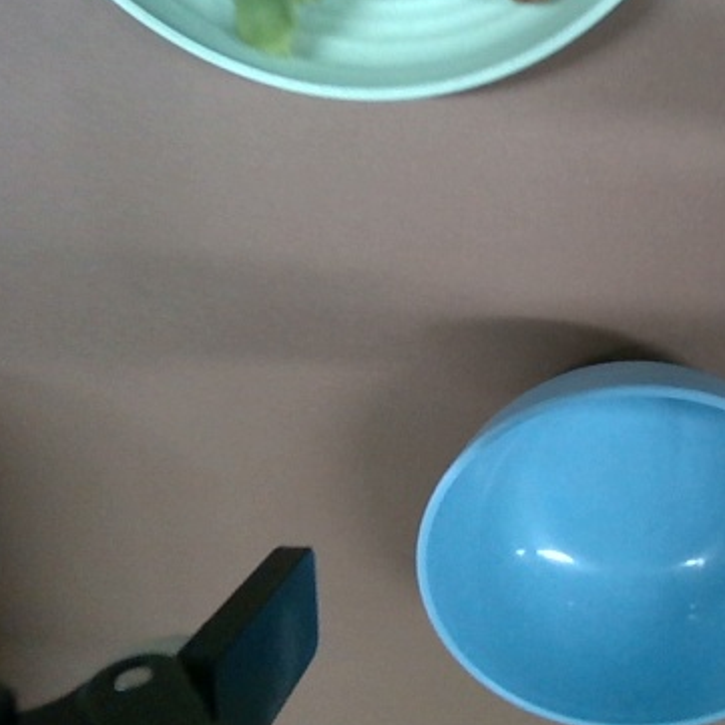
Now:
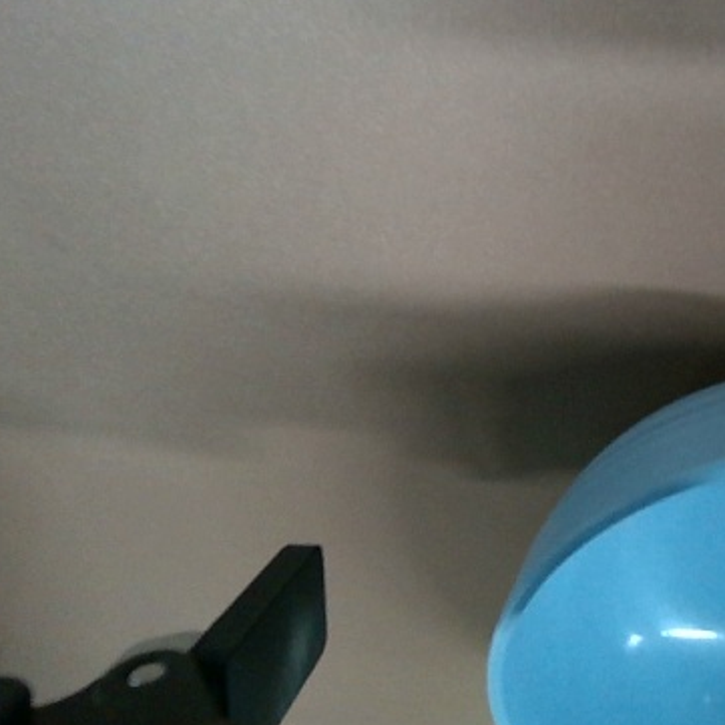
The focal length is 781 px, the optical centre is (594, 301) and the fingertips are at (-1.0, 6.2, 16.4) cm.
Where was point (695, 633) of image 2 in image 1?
[563, 559]
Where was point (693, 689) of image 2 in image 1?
[559, 596]
